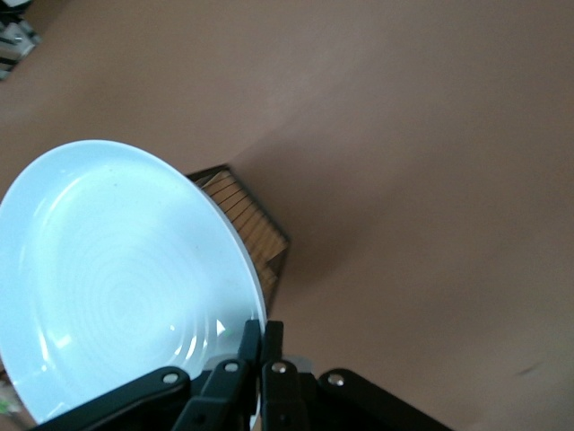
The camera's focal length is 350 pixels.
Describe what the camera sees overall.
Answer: A black gripper reaches in from the bottom edge, with its tips at the rim of a round, shiny, pale bluish-white plate. Partly hidden behind the plate is a dark wire rack, and the rest of the view is mostly a plain brownish surface. Part of a metallic-looking object shows in the top left corner.
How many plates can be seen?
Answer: There is one plate in view.
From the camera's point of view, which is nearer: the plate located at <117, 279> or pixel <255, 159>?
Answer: plate located at <117, 279>
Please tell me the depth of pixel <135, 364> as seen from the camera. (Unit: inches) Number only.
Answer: 7.2
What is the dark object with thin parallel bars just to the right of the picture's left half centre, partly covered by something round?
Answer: It looks like a dark wire rack.
